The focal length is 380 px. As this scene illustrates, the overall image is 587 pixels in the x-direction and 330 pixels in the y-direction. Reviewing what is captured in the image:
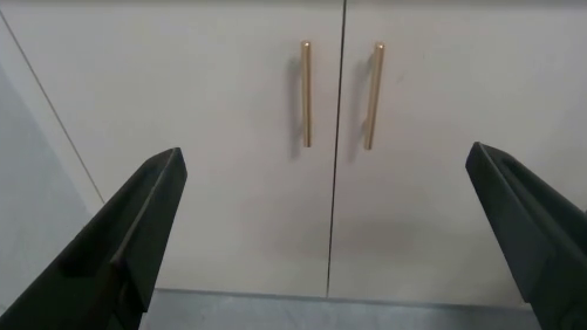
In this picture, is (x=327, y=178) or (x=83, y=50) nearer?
(x=83, y=50)

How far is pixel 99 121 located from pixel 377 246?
0.49 meters

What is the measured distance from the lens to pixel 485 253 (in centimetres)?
66.8

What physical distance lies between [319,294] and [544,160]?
0.49m

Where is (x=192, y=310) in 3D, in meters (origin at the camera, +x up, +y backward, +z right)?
(-0.344, -0.887, -0.239)

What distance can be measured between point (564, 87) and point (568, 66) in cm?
2.8

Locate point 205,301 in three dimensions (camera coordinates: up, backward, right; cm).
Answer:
(-32.8, -90.5, -21.2)

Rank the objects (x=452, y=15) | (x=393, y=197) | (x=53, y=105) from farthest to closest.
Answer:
(x=393, y=197), (x=53, y=105), (x=452, y=15)

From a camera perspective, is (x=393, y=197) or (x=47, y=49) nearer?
(x=47, y=49)

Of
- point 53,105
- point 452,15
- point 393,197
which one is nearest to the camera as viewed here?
point 452,15

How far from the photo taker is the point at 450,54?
0.42 meters

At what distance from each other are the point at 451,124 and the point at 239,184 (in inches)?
12.37

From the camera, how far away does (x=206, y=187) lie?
59.3 centimetres

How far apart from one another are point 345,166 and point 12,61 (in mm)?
443

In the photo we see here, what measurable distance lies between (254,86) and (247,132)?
74 mm

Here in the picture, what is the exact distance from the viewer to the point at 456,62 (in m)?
0.43

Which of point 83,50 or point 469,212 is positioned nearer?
point 83,50

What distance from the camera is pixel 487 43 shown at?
1.350 ft

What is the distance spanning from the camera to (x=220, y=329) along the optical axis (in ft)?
2.81

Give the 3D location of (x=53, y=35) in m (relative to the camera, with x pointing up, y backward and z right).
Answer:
(0.148, -0.436, -0.274)

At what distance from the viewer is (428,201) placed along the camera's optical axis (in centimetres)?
58.8

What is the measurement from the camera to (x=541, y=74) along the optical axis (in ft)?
1.42

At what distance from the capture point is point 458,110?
0.47 metres
